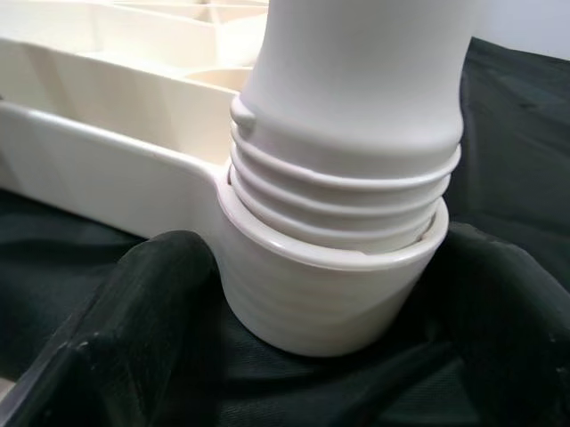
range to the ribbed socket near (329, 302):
6.9 centimetres.
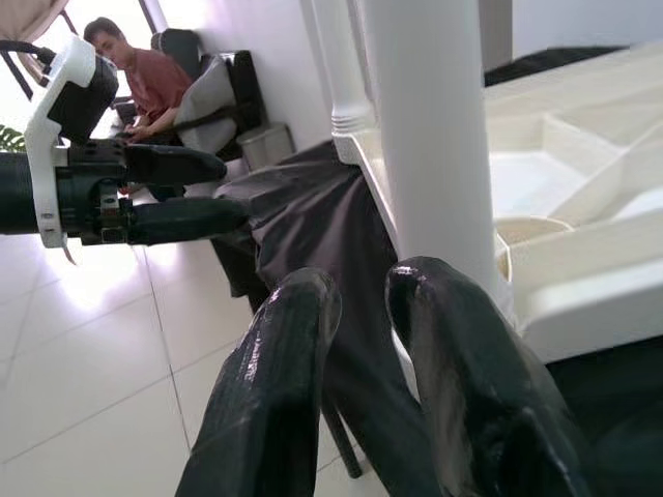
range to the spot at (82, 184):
23.6 centimetres.
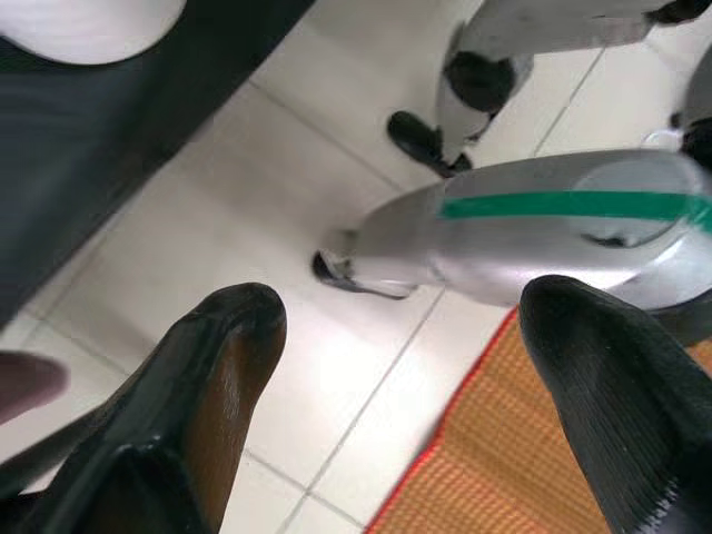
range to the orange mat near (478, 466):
78.9 centimetres.
